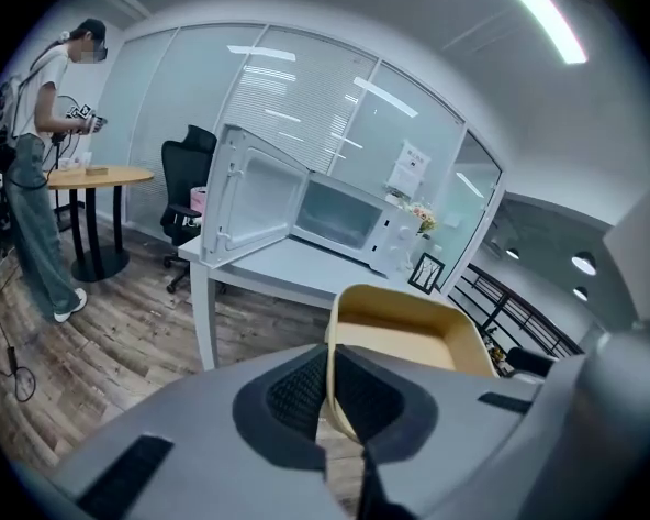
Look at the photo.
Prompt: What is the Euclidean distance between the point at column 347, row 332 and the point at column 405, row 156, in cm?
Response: 175.1 centimetres

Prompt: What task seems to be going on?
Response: The gripper seems to be moving a yellow tray, perhaps to put it in the open microwave.

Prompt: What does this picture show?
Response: A gripper holds a yellow tray near a white table with an open white microwave on it, in an office-like room where a person stands by a round wooden table.

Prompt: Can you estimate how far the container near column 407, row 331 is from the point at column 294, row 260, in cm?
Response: 36.8 centimetres

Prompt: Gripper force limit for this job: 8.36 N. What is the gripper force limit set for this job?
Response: 8.36 N

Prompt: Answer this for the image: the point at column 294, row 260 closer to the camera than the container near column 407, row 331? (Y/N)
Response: N

